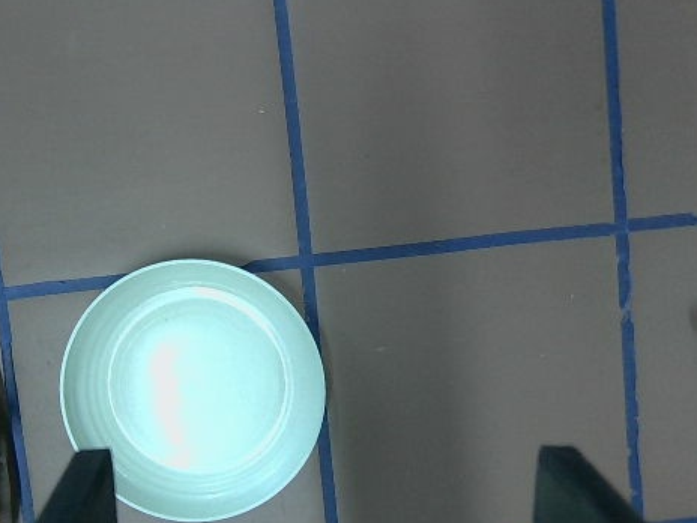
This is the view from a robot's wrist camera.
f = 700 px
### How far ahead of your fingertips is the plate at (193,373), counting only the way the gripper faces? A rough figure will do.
36 cm

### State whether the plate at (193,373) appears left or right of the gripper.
left

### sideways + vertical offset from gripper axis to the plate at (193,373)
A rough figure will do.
left by 8 cm, down by 10 cm

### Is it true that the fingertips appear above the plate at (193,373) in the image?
no

